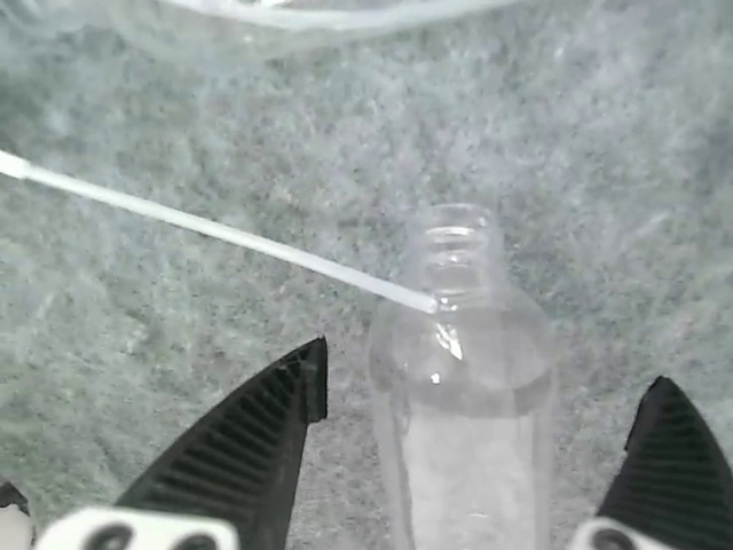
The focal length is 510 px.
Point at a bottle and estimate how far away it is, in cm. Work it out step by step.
Position in the image: (462, 375)
Edge pixels: (369, 376), (554, 376)
Apparent span = 554 − 369 = 185 px
Physical span ≈ 5.2 cm
Depth = focal length × physical span ÷ apparent span = 510 × 5.2 ÷ 185 = 14.3 cm
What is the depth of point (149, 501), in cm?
8.1
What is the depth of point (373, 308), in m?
0.136
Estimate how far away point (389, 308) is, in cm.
13.6
